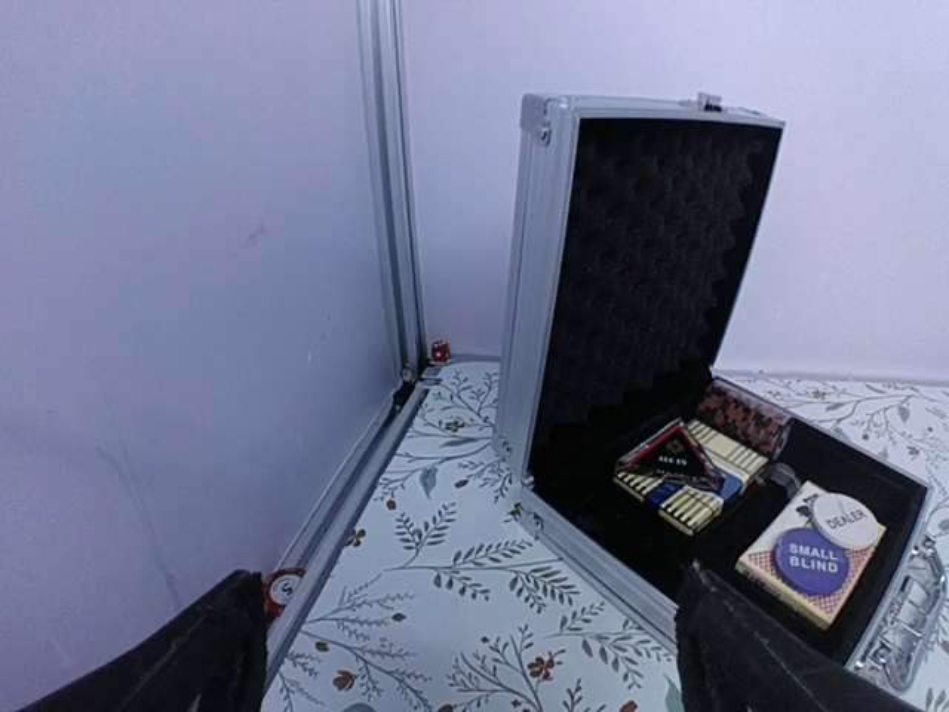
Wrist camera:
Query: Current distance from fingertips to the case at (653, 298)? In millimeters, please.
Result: Looks like 229 mm.
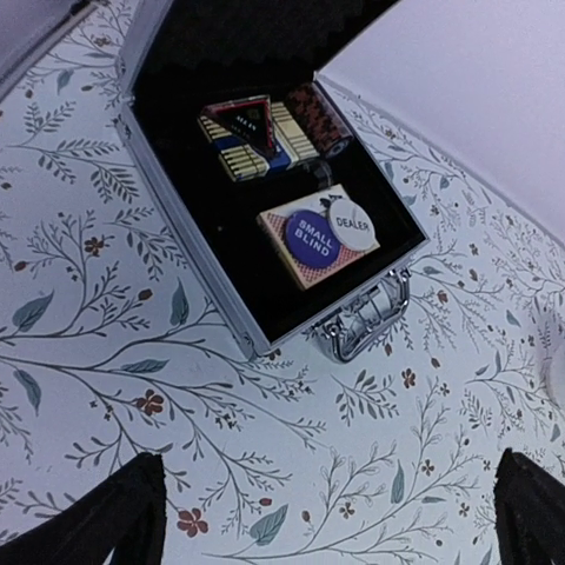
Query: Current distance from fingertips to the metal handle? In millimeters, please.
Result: Looks like 240 mm.
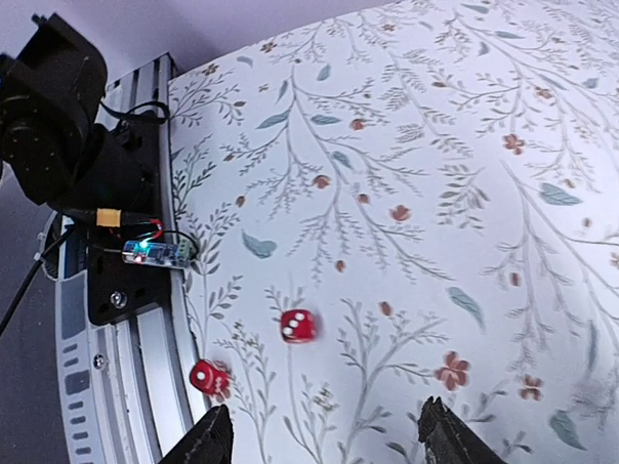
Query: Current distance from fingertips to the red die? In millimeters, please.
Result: Looks like 84 mm.
